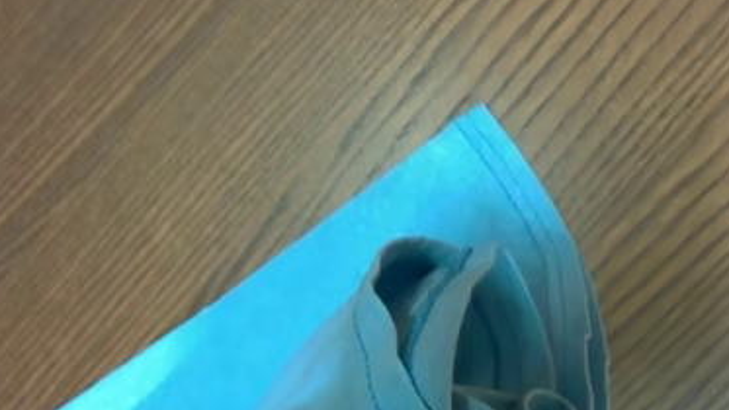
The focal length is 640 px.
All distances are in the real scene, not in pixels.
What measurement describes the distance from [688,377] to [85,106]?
30.9 centimetres

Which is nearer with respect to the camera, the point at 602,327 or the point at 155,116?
the point at 602,327

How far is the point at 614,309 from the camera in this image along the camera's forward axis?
10.28 inches

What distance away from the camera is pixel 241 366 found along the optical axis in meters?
0.298

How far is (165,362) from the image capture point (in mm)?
310

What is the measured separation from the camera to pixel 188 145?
317 millimetres

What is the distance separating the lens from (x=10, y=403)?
335 millimetres

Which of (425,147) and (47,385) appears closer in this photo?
(425,147)

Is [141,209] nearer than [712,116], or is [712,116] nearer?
[712,116]

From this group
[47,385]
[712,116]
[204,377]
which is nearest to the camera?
[712,116]

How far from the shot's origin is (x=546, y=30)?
0.902 feet

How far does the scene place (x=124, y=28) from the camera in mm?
329

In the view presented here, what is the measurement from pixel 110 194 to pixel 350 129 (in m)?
0.123

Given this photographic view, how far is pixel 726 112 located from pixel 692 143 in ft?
0.063

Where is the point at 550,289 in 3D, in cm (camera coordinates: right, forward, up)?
(7.9, 26.1, -3.6)

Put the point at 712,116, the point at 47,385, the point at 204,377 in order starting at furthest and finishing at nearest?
the point at 47,385, the point at 204,377, the point at 712,116

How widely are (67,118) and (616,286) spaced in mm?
274

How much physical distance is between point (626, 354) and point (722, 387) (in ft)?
0.139

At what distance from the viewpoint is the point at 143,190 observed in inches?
12.67

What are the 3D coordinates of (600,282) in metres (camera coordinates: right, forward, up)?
(0.103, 0.263, -0.033)

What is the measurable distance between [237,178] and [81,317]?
10.4 cm

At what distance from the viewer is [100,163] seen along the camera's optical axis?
0.328 metres

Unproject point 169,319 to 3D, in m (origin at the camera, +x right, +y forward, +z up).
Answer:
(-0.091, 0.315, -0.055)
